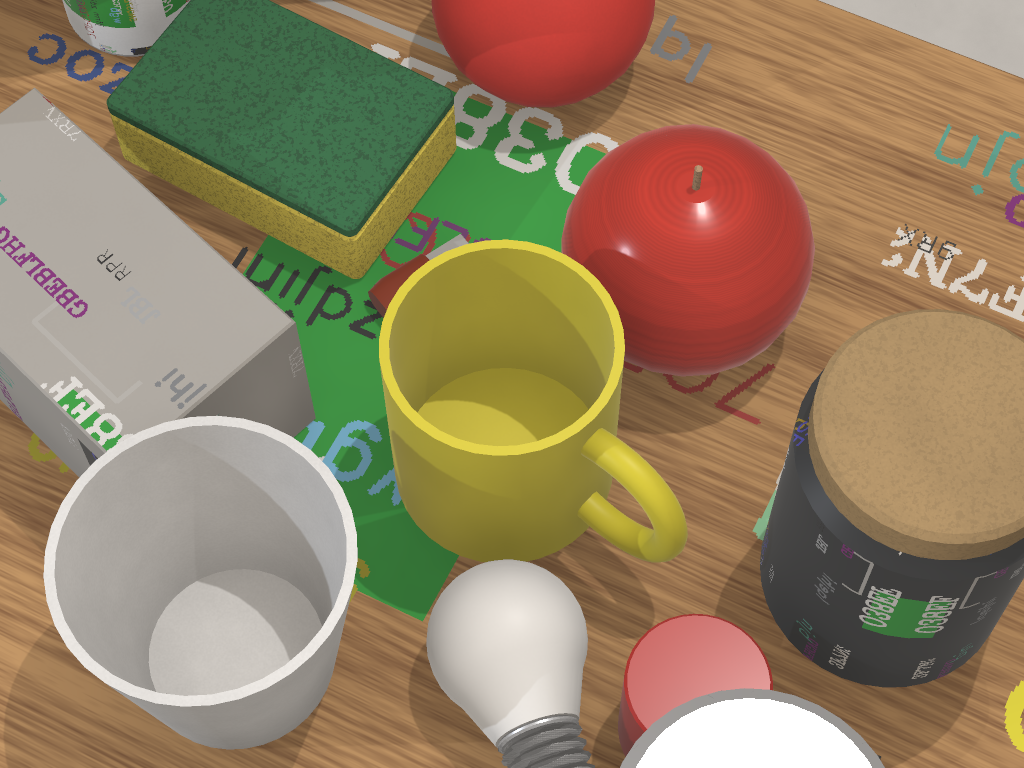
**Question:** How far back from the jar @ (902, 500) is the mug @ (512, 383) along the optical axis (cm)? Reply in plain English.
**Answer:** 14.1 centimeters farther.

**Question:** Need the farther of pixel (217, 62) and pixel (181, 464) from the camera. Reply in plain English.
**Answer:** Pixel (217, 62) is further away.

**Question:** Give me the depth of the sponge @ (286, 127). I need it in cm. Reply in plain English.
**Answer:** About 67.0 centimeters.

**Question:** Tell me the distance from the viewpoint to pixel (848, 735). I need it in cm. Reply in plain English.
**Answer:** 49.4 centimeters, roughly.

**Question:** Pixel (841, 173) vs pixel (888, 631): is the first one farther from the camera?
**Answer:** yep

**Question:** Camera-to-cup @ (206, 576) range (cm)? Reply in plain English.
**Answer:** Roughly 62.7 centimeters from the viewpoint.

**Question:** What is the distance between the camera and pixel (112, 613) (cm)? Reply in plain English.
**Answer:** Looks like 58.7 centimeters.

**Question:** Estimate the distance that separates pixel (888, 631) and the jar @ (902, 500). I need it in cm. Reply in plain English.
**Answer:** ~6.3 centimeters

